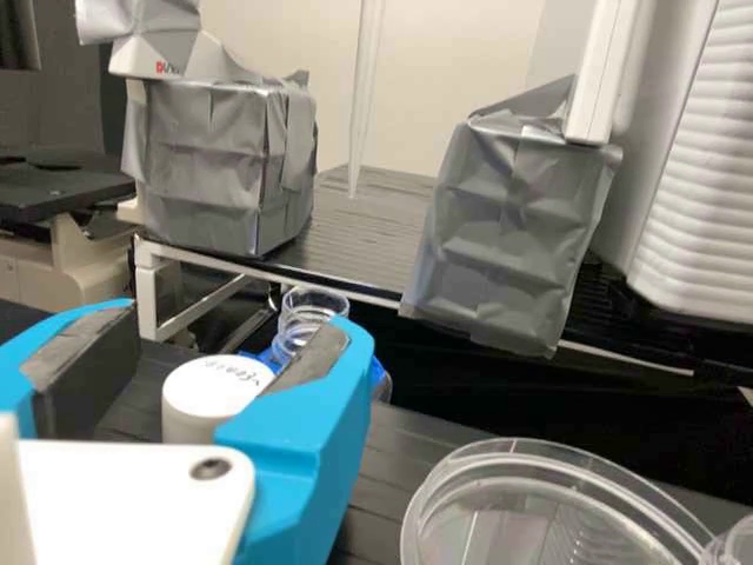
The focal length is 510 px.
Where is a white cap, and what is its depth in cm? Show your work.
Pixel: (213, 393)
Edge pixels: (163, 435), (242, 356)
Apparent span = √((242 − 163)² + (435 − 356)²) = 112 px
True span ≈ 3.8 cm
Depth = focal length × true span / apparent span = 510 × 3.8 / 112 = 17.3 cm
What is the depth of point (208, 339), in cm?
54.9
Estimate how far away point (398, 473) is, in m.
0.187
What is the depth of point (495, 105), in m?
0.322
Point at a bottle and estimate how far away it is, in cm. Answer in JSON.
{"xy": [312, 316], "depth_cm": 25.8}
